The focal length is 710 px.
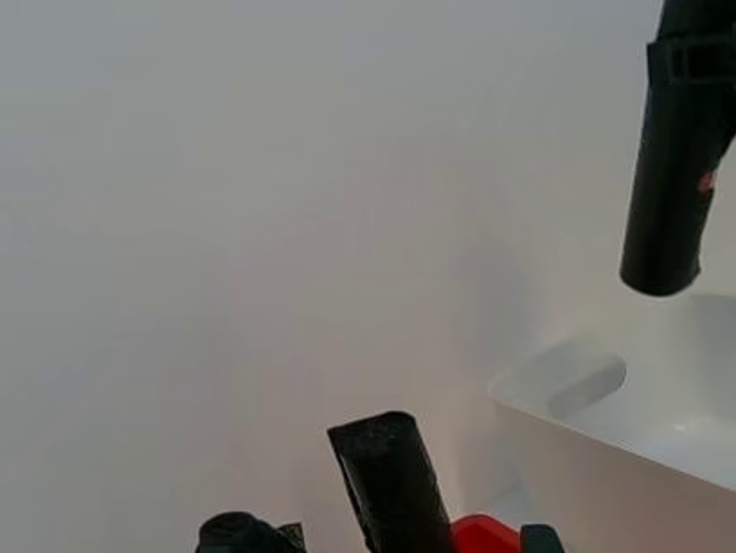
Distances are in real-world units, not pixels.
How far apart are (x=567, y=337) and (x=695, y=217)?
25.7 centimetres

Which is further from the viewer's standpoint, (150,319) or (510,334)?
(510,334)

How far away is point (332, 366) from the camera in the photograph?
49.2cm

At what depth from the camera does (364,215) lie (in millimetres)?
496

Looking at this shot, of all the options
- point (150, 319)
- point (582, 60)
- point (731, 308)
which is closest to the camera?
point (150, 319)

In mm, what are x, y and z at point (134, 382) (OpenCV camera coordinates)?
(-144, 65, 429)

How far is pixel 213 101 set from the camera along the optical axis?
443 mm

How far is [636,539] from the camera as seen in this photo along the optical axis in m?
0.397

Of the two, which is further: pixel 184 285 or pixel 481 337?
pixel 481 337

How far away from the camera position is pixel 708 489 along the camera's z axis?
0.328 m

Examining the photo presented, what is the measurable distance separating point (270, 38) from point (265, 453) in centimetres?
27.0

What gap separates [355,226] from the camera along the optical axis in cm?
49.4

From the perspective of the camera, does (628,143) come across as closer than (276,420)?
No

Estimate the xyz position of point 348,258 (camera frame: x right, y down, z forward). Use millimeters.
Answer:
(-14, -12, 492)

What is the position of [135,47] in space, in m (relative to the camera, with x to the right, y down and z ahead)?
(-0.136, -0.134, 0.420)

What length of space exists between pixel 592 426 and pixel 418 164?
0.796ft

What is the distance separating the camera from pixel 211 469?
17.92 inches

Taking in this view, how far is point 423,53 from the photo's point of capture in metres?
0.510

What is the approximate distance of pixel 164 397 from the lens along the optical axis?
43.8 centimetres

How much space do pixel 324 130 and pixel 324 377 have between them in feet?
0.548

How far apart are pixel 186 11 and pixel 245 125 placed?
7.4cm

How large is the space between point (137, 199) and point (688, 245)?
12.03 inches

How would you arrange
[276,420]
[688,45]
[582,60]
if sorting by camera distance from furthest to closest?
[582,60]
[276,420]
[688,45]
